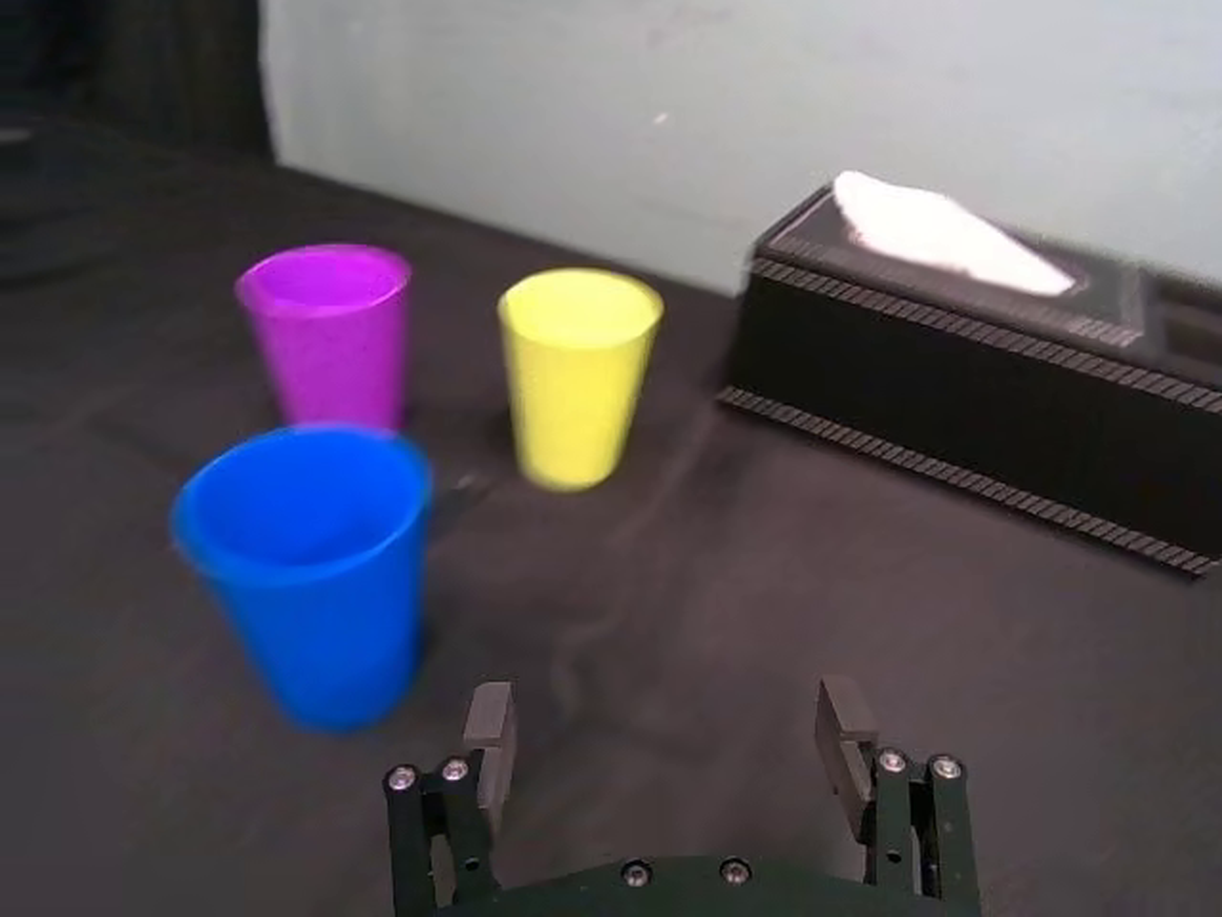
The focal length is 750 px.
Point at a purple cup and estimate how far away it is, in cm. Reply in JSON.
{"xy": [298, 291], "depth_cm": 33.6}
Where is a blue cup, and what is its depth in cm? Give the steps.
Position in the image: (302, 524)
Endpoints: (284, 707), (308, 427)
Span in pixels = sqrt((308 - 284)^2 + (707 - 427)^2) = 281 px
Actual span: about 8.6 cm
Distance from the camera = focal length * actual span / span in pixels = 750 * 8.6 / 281 = 23.0 cm
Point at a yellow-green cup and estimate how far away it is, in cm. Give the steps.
Position in the image: (579, 325)
Endpoints: (531, 481), (591, 269)
Span in pixels = sqrt((591 - 531)^2 + (481 - 269)^2) = 220 px
Actual span: about 9.9 cm
Distance from the camera = focal length * actual span / span in pixels = 750 * 9.9 / 220 = 33.8 cm
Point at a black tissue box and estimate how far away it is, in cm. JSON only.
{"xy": [1066, 409], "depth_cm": 32.2}
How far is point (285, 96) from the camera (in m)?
0.967
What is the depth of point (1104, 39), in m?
0.561
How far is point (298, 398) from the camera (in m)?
0.322
